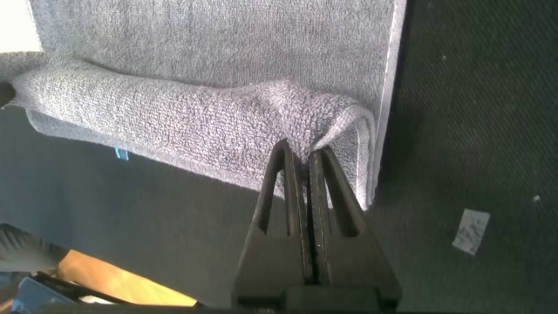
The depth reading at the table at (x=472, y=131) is 16.3 cm.
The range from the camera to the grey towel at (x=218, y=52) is 20.6 cm.
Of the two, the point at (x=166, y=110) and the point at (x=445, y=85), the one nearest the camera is the point at (x=445, y=85).
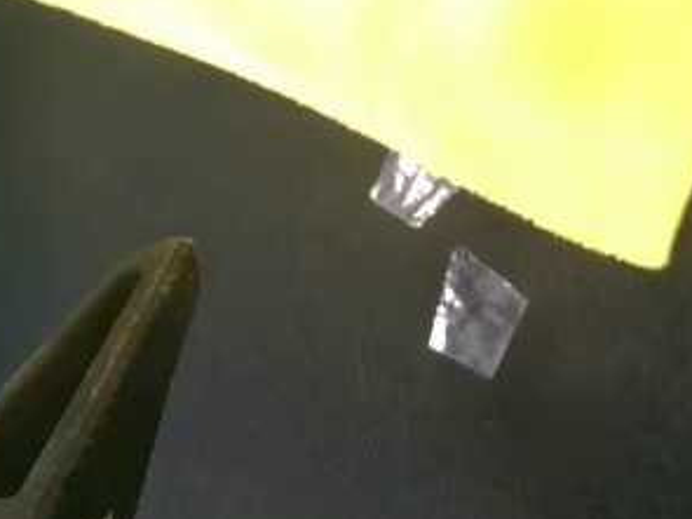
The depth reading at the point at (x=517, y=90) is 15.2 cm.
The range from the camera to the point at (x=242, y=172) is 19.7 cm.
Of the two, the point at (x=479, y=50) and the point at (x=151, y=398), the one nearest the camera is the point at (x=151, y=398).
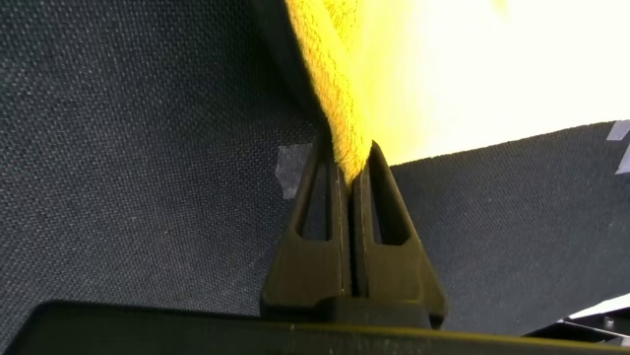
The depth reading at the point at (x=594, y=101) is 15.8 cm.
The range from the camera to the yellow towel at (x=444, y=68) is 12.3 cm.
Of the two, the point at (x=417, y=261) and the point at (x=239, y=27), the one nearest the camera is the point at (x=417, y=261).
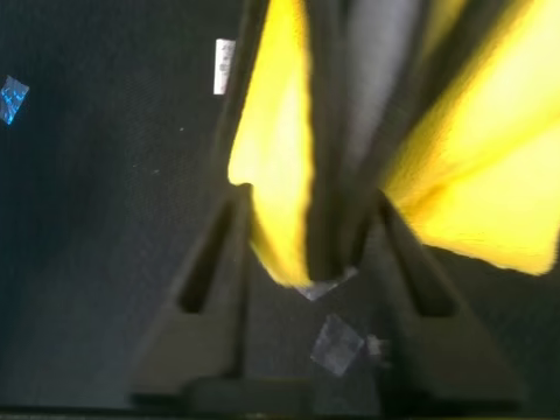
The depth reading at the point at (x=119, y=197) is 20.7 cm.
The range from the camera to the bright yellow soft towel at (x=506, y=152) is 12.5 cm.
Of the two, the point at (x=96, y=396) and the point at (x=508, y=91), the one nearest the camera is the point at (x=508, y=91).
